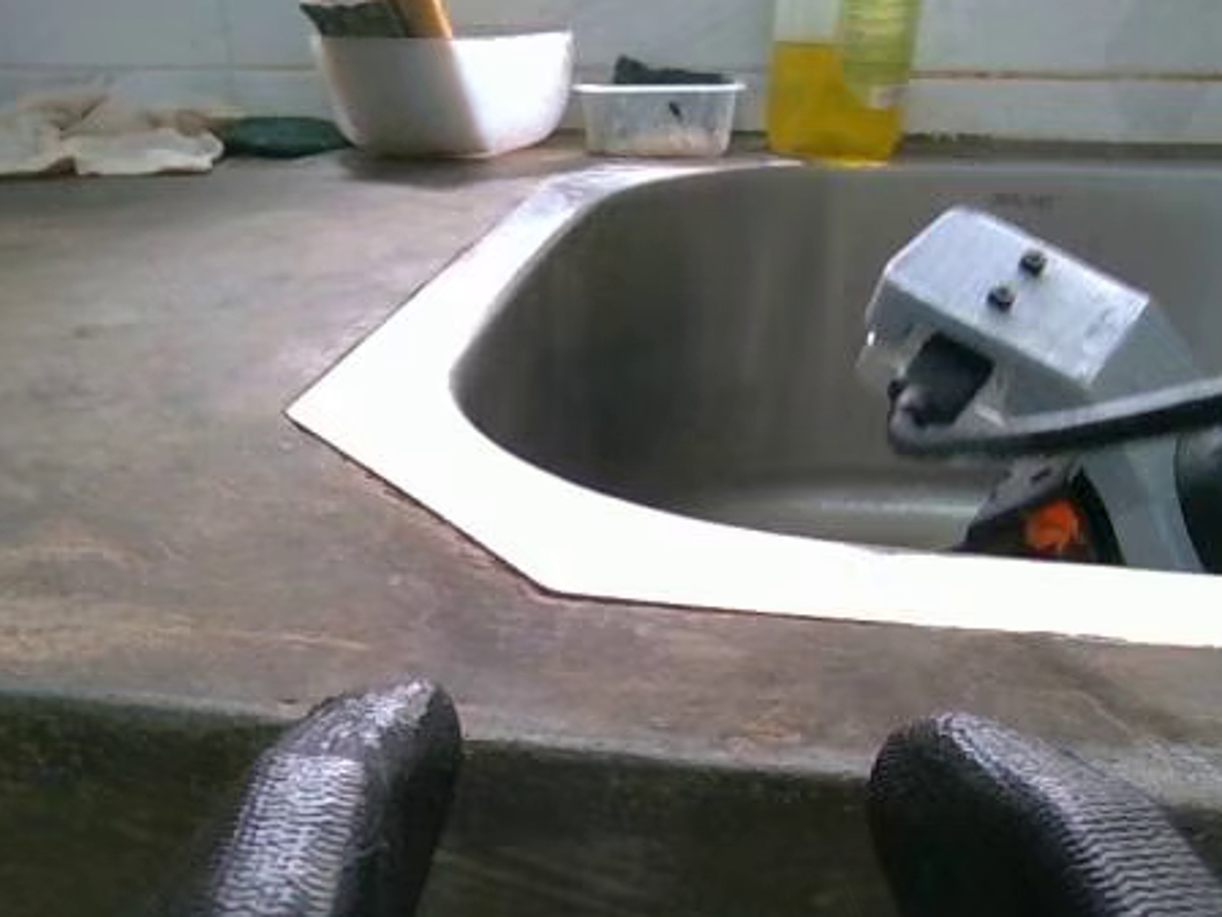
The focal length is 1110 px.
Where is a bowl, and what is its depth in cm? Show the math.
Location: (483, 96)
Opposite edges: (334, 97), (568, 94)
Size in the image = √((568 − 334)² + (97 − 94)²) = 234 px
Real size ≈ 11.4 cm
Distance = focal length × real size ÷ size in the image = 1110 × 11.4 ÷ 234 = 54.1 cm
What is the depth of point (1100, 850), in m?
0.072
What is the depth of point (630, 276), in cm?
49.2
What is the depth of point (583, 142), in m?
0.572
